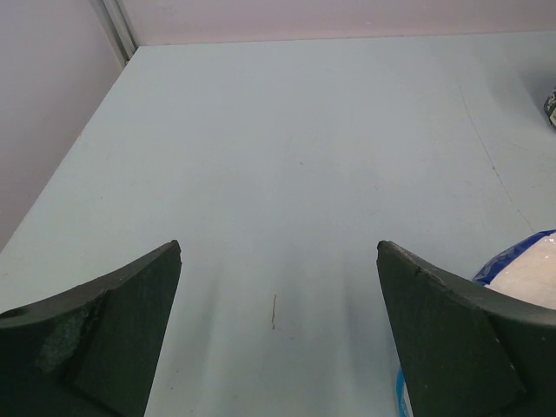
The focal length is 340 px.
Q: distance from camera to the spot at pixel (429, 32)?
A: approx. 461 millimeters
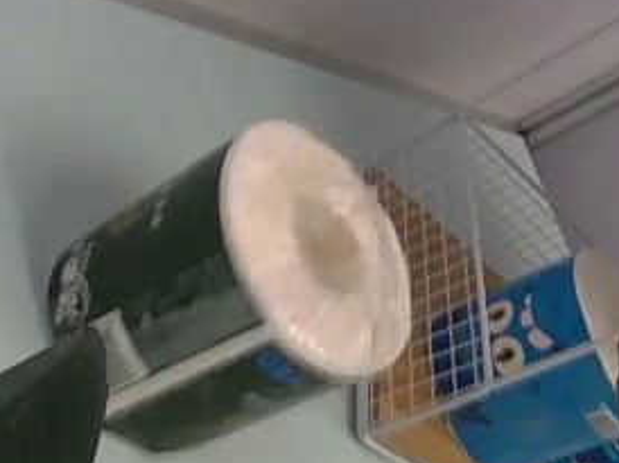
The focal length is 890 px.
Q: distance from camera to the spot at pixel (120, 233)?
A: approx. 324 millimeters
